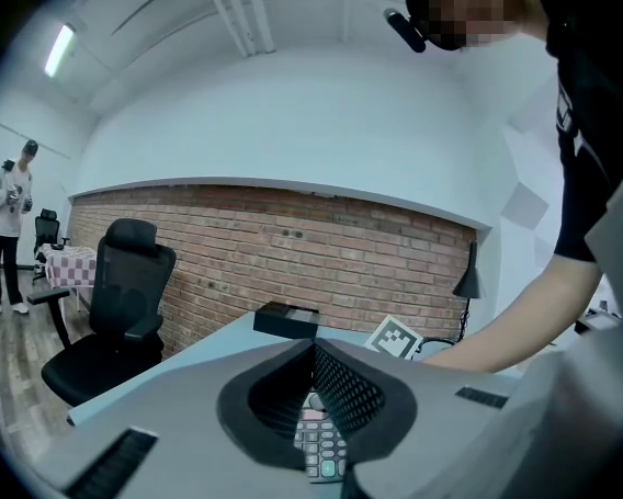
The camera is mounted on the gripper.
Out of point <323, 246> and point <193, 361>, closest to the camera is point <193, 361>.
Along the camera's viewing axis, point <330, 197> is 84.9 centimetres out.
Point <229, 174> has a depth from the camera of 76.0 centimetres.
